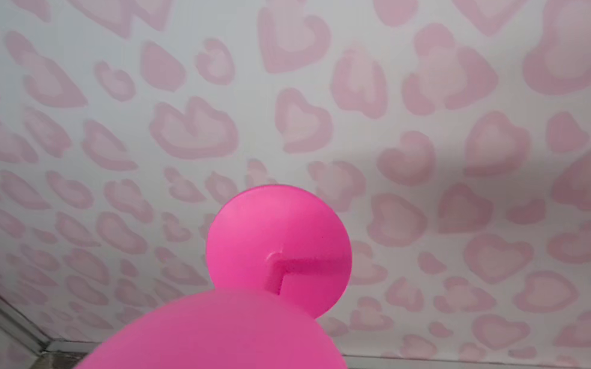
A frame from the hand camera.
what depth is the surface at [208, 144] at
0.465 metres.

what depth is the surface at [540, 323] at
0.443 metres.

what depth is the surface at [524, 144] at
0.336 metres.

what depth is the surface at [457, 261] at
0.435 metres.

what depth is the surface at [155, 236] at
0.585 metres.

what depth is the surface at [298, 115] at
0.406 metres.

